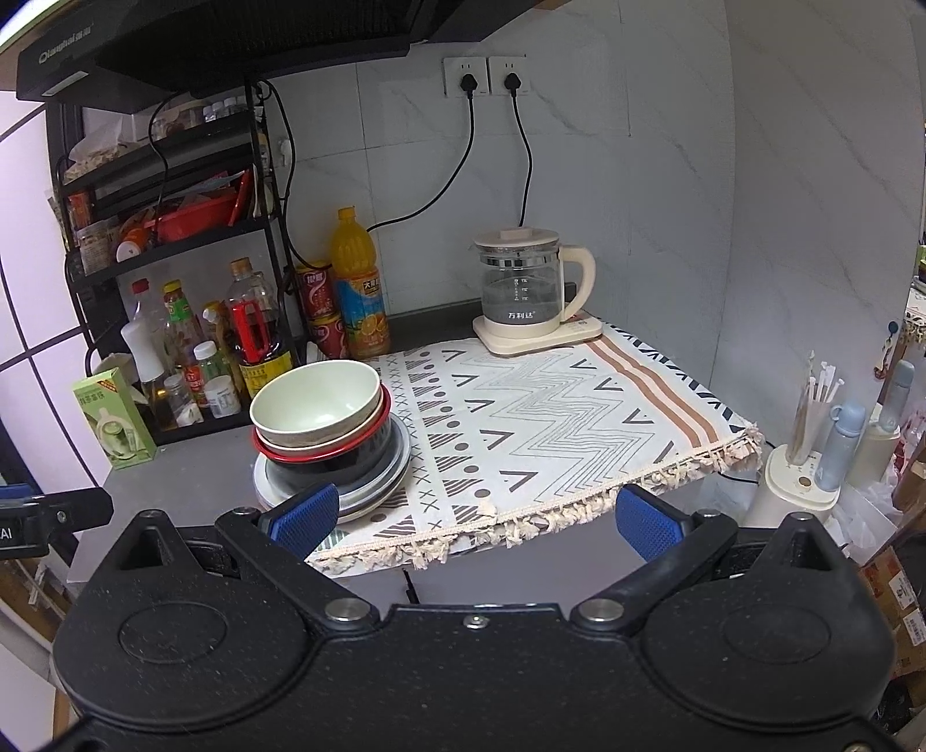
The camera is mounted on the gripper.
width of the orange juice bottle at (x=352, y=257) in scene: 7.8 centimeters
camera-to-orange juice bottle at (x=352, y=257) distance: 69.3 centimeters
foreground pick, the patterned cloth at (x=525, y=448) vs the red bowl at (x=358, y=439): The red bowl
